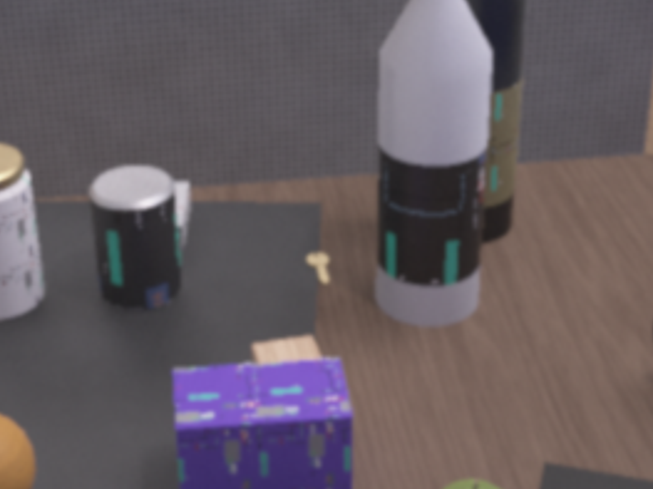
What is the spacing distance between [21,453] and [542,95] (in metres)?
0.916

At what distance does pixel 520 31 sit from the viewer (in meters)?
1.191

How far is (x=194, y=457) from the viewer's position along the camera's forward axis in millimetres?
940

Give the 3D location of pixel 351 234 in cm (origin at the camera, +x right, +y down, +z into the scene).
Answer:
(2.3, -1.0, 130.0)

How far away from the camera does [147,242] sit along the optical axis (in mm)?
1147

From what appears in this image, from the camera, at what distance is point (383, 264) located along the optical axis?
1164 mm

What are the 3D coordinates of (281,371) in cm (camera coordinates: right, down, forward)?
(-3.2, 9.1, 98.2)

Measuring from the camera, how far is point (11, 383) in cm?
109.5

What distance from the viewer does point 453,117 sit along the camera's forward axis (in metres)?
1.068

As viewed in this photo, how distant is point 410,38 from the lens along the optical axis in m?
1.053

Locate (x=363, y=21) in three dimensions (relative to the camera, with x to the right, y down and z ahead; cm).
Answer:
(4.3, -25.8, 156.5)

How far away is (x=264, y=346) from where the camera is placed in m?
1.076

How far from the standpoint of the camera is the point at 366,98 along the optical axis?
1617mm
